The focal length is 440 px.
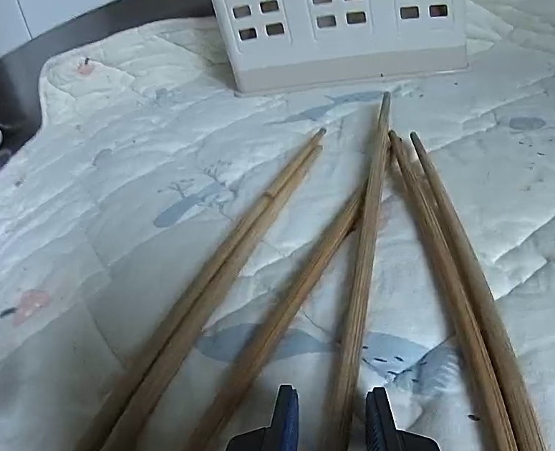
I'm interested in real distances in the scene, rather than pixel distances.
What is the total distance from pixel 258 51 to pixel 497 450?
1.037 feet

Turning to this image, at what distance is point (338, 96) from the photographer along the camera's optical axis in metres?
0.309

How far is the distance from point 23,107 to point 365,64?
507 mm

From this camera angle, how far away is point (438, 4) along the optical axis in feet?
0.931

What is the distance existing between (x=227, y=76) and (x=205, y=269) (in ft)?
0.926

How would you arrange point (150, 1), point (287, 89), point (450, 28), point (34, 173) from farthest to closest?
point (150, 1), point (34, 173), point (287, 89), point (450, 28)

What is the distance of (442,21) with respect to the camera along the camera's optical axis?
29.1cm

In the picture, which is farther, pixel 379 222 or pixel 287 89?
pixel 287 89

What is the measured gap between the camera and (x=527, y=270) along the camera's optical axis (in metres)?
0.144

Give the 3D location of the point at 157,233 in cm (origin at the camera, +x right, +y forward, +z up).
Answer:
(-6.2, 22.3, -0.3)

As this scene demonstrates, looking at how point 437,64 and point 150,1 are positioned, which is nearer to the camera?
point 437,64

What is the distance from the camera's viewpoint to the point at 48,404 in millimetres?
151

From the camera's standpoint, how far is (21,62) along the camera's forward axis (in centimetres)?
51.4

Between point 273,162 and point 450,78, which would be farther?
point 450,78

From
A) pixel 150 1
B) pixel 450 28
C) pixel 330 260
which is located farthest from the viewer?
pixel 150 1

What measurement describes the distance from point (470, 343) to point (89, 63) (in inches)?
19.63

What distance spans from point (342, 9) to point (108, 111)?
268 millimetres

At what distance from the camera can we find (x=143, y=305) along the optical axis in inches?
7.16

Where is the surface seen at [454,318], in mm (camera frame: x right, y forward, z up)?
(58, 135, -30)

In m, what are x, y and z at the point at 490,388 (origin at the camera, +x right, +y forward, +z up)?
(0.060, 0.108, -0.045)

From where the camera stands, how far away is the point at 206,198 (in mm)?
236

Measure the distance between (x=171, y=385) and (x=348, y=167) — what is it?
13.9 cm

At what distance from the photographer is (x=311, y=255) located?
17.8 cm
